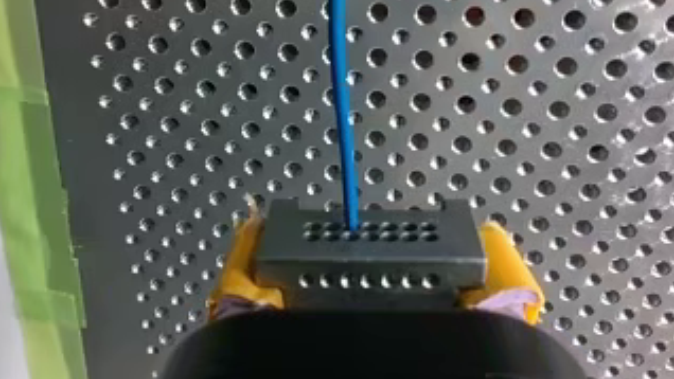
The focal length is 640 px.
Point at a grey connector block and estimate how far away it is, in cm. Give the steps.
Location: (397, 265)
Edges: (257, 253), (484, 256)
Size in pixels = sqrt((484 - 257)^2 + (256 - 253)^2) = 227 px
Physical size ≈ 4.1 cm
Depth = focal length * physical size / size in pixels = 640 * 4.1 / 227 = 11.6 cm
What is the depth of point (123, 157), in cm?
32.1
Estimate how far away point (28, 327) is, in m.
0.39
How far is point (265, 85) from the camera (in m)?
0.29
